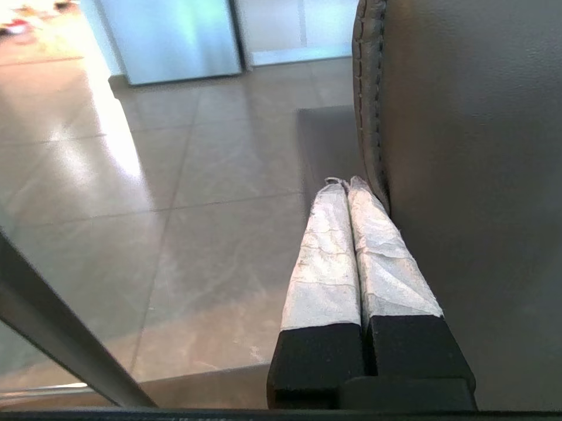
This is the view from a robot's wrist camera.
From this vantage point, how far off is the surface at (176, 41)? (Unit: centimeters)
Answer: Roughly 198.2 cm
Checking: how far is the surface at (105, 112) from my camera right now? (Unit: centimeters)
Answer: Roughly 180.1 cm
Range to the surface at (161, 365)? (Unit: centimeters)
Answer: Roughly 84.2 cm
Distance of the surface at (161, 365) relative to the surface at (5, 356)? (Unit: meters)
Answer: Roughly 0.363 m
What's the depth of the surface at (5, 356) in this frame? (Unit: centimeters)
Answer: Roughly 89.9 cm
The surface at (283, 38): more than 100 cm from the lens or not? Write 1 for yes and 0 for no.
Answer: 1
